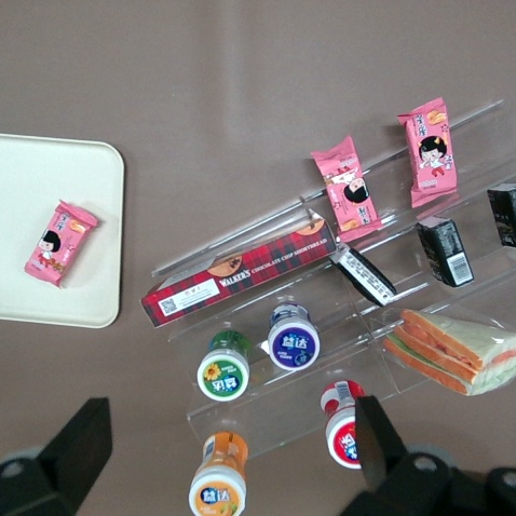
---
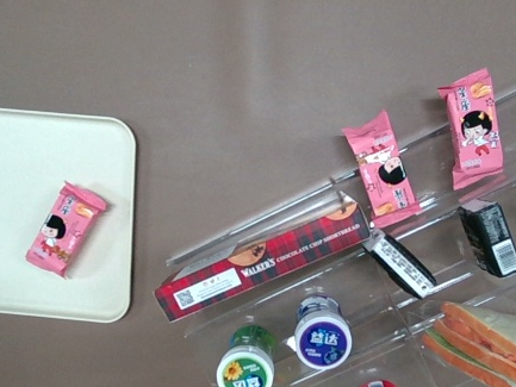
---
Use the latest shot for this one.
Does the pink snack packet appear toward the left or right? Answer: left
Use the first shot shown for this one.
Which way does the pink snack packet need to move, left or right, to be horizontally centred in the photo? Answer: right
